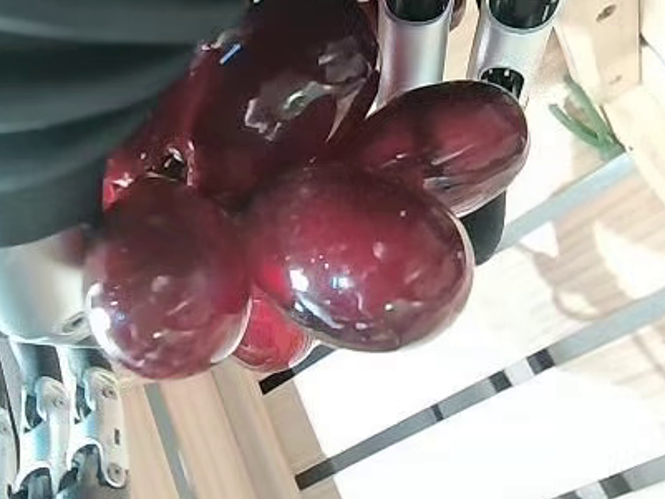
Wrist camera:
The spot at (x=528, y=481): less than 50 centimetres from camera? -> Yes.
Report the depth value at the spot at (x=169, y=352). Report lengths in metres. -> It's roughly 0.088 metres from the lens.
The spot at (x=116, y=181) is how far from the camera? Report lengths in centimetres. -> It's 9.8 centimetres away.
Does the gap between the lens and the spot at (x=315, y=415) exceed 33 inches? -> No.
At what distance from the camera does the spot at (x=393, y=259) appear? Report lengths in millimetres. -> 85 millimetres.
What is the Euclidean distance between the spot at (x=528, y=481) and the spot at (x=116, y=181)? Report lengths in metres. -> About 0.317 metres, straight-line.
